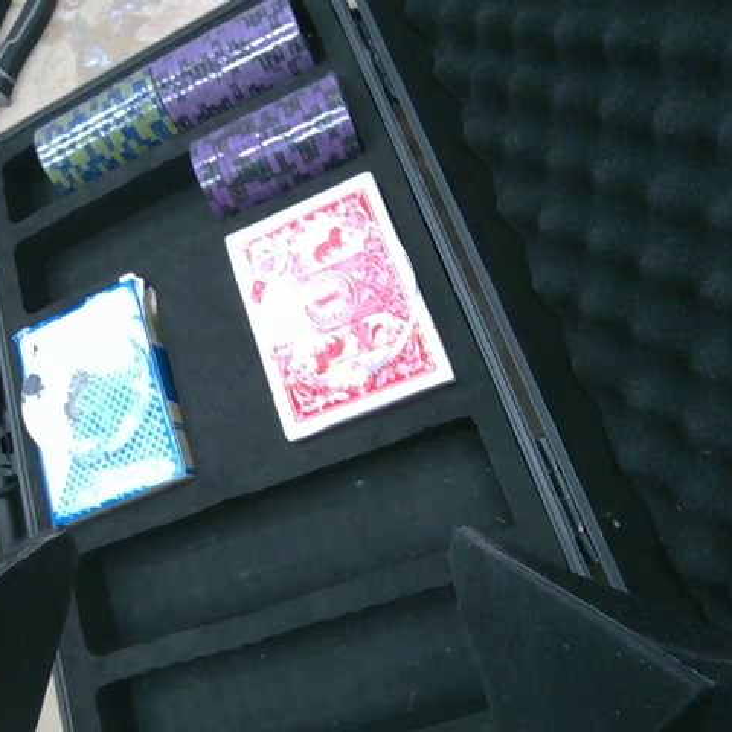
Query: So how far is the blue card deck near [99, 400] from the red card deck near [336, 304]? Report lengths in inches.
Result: Around 4.1 inches
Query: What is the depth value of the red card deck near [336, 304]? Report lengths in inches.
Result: Around 9.8 inches
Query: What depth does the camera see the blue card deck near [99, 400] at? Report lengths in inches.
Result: Around 10.7 inches
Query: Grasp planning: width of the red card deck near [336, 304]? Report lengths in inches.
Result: Around 2.6 inches
